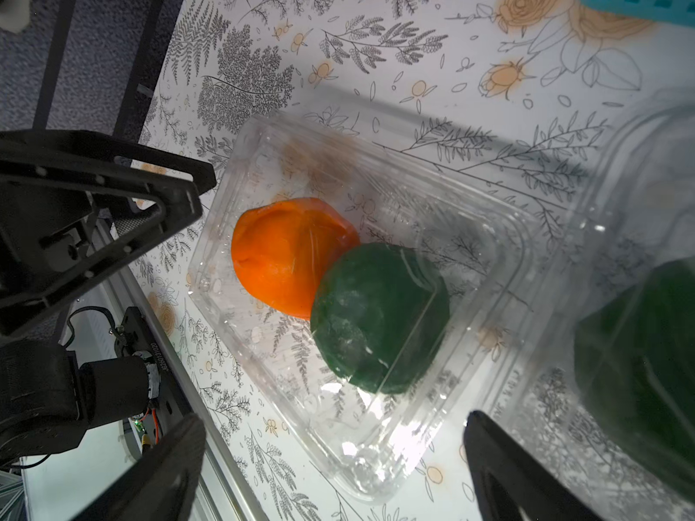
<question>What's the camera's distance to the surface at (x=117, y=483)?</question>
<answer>~6.4 centimeters</answer>
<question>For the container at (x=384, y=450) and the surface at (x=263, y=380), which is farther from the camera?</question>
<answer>the surface at (x=263, y=380)</answer>
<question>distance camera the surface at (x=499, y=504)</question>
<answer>~8.2 centimeters</answer>
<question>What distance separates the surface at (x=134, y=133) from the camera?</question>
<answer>~45.4 centimeters</answer>
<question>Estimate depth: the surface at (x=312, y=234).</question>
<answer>~16.2 centimeters</answer>
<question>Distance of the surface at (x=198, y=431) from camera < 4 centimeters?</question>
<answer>no</answer>
